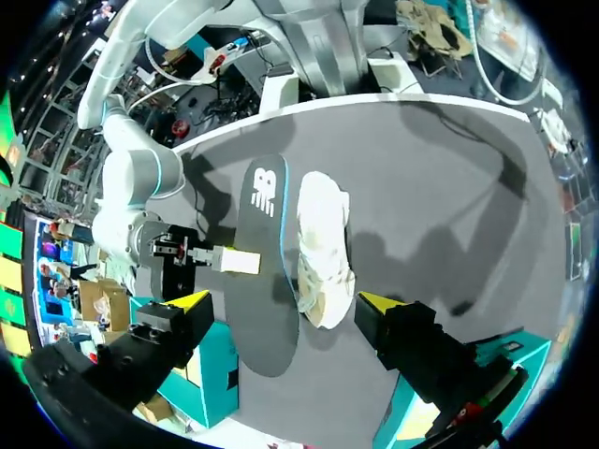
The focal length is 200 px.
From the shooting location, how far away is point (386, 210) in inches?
14.94

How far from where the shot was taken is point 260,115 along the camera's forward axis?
583 millimetres

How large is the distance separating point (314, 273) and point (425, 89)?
6.012 ft

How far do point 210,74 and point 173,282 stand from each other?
231.1 cm

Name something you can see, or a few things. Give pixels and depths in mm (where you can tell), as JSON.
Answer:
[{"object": "insole", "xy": [267, 271], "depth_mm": 202}, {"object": "sneaker", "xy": [323, 248]}]

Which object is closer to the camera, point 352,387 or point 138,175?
point 138,175

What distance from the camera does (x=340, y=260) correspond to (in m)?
0.311

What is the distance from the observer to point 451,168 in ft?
1.099

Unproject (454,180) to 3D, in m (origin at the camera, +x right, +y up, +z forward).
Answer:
(0.365, 0.099, 0.329)

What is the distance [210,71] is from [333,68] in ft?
5.957

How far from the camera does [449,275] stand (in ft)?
0.975

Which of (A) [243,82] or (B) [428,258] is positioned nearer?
(B) [428,258]

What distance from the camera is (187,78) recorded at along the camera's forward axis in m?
2.570

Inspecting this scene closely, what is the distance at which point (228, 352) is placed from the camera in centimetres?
39.3

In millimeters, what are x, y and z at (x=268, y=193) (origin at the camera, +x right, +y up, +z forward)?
(-27, 34, 218)

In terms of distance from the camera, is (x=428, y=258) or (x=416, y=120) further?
(x=416, y=120)

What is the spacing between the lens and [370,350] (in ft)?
1.056

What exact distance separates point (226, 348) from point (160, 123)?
278.9cm
